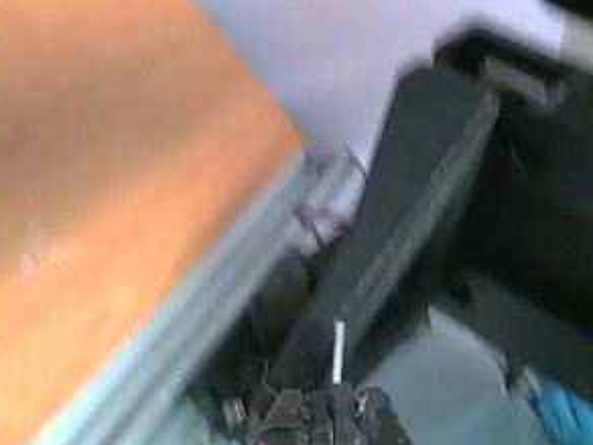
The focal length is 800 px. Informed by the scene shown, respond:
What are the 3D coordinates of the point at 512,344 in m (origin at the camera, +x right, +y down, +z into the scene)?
(0.052, 0.029, 0.190)

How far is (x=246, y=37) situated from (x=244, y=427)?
1.446 feet

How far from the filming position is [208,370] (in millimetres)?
533

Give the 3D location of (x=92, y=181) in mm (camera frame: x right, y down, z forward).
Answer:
(-138, -29, 547)

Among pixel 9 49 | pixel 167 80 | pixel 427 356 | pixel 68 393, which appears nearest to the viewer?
pixel 68 393

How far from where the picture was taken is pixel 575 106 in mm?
160

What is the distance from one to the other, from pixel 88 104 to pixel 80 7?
0.335 feet

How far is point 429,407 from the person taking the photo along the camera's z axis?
2.382 ft

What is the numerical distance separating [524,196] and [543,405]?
75.2cm

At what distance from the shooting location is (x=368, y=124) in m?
0.830

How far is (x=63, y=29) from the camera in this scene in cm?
60.5

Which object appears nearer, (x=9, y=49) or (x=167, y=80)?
(x=9, y=49)

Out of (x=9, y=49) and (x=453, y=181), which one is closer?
(x=453, y=181)

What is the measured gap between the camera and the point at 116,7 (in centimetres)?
67.4

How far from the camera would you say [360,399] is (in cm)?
8.9

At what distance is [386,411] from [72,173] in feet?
1.580

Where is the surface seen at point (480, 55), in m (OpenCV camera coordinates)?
(0.042, -0.038, 0.179)

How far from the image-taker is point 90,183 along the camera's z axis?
546 mm

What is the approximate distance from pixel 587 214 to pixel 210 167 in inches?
20.22

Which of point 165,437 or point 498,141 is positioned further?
point 165,437

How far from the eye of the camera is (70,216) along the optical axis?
0.518 metres

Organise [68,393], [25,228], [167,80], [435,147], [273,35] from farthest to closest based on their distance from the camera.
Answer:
[273,35] > [167,80] > [25,228] > [68,393] > [435,147]
